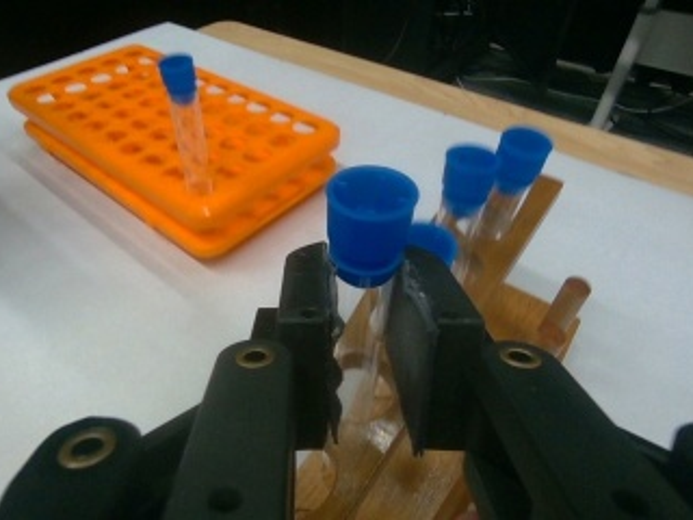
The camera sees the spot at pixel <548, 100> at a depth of 70.7 inches.
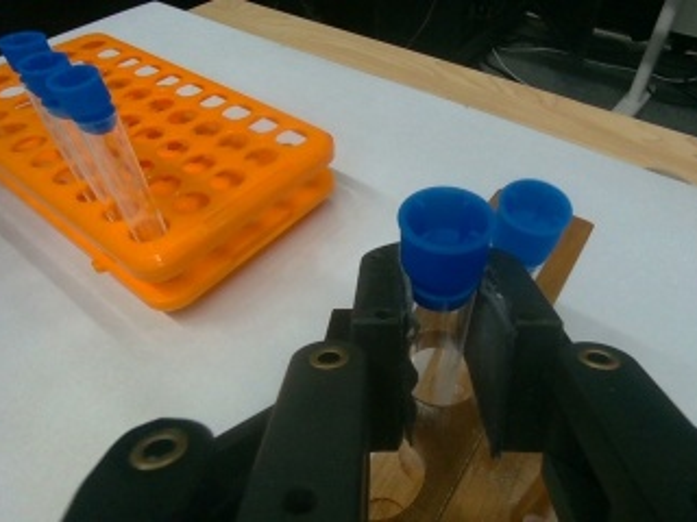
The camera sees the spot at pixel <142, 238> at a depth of 8.4 inches.
